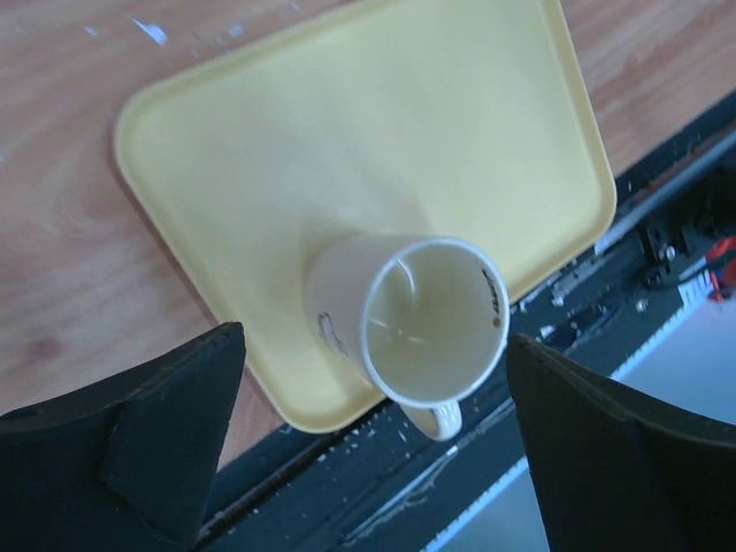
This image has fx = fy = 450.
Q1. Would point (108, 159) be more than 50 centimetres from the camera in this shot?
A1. no

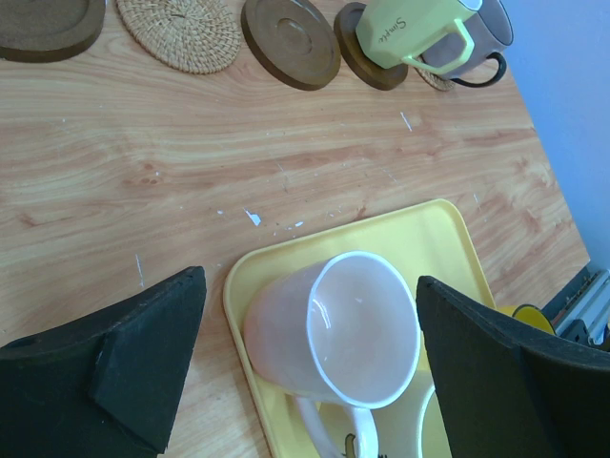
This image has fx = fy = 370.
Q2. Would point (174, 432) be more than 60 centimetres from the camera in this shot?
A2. no

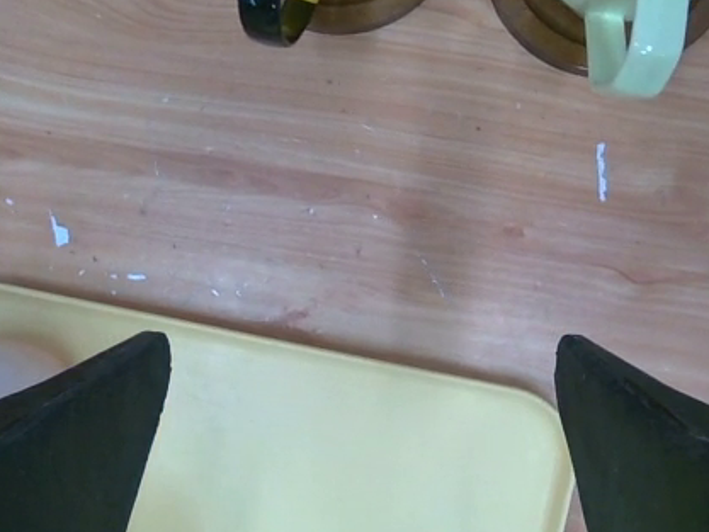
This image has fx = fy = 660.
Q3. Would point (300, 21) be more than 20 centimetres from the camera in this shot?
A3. yes

